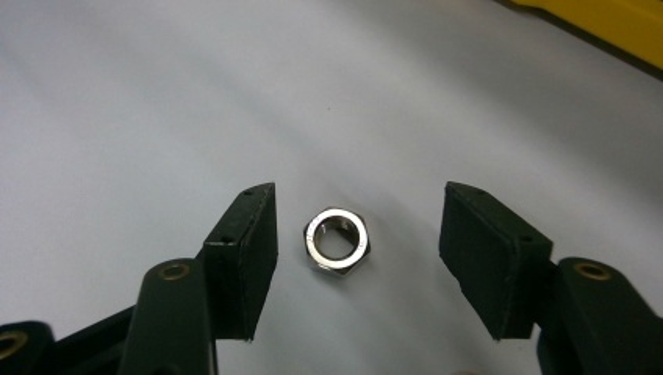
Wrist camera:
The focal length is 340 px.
Give your best guess for how wide the small steel hex nut near (336, 219) is. Use inches. Just the number. 0.9
Need depth of the small steel hex nut near (336, 219) from the camera. Use inches. Just the number. 4.7
